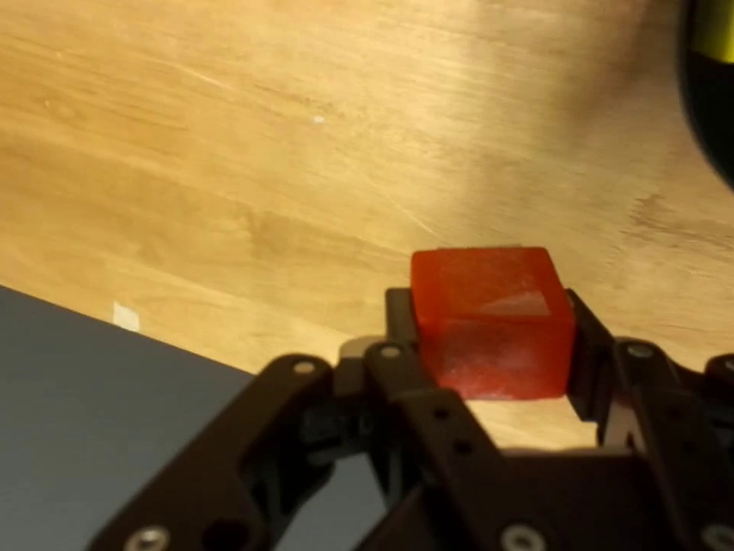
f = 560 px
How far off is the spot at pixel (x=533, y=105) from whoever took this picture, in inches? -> 10.7 in
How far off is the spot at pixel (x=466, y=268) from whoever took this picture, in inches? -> 6.0 in
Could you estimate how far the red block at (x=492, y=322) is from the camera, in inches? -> 5.3 in
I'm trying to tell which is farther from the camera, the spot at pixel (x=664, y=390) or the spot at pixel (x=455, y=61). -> The spot at pixel (x=455, y=61)
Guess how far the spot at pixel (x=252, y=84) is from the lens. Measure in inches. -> 12.3 in
